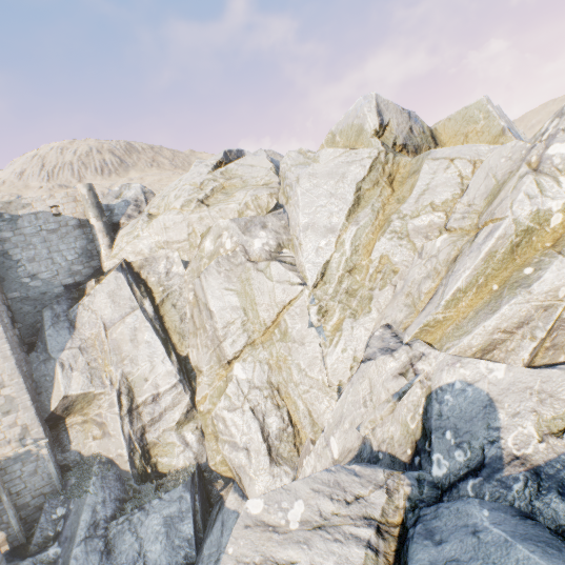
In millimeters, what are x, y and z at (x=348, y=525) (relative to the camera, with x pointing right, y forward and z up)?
(1284, 6261, -4663)

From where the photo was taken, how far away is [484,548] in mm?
4761

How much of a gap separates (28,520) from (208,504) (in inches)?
421

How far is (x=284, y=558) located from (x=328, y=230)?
12.1 meters

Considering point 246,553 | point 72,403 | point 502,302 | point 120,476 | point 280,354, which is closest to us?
point 246,553

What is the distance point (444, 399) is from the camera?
7.48m

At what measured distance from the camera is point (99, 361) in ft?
67.9

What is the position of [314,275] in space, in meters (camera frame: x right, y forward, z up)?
(1.43, 14.82, 0.31)

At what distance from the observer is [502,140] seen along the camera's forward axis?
1713cm

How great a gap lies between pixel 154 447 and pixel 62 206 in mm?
16745

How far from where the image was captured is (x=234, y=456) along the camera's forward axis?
619 inches

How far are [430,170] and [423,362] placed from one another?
9304mm

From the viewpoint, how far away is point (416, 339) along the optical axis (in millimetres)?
9401

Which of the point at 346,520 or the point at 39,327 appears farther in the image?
the point at 39,327

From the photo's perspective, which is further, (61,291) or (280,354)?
(61,291)

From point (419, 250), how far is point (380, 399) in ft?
19.9

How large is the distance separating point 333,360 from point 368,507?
271 inches

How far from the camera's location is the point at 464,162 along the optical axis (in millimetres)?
13686

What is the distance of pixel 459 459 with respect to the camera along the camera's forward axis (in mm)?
6464

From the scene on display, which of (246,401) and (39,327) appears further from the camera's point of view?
(39,327)

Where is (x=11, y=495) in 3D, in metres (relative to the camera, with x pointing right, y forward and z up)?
(-14.68, 18.61, -11.57)

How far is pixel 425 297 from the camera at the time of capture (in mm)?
10997

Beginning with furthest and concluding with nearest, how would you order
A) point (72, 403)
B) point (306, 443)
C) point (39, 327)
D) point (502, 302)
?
point (39, 327)
point (72, 403)
point (306, 443)
point (502, 302)
